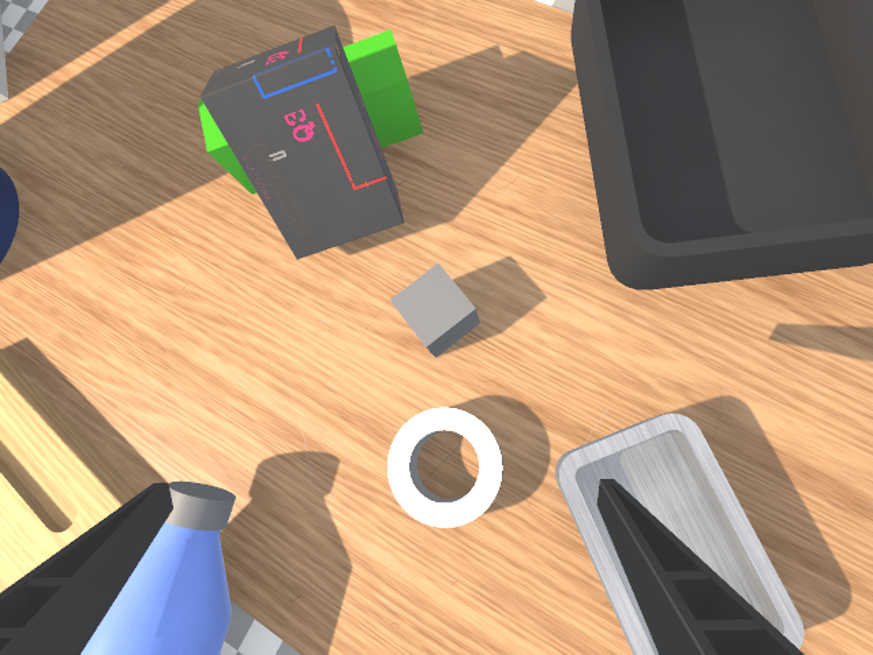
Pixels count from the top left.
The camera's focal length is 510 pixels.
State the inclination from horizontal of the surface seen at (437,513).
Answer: 0°.
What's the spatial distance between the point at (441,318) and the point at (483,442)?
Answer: 6 cm.
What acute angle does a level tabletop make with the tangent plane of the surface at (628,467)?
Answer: 0°.
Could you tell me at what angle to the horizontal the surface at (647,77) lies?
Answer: 0°.
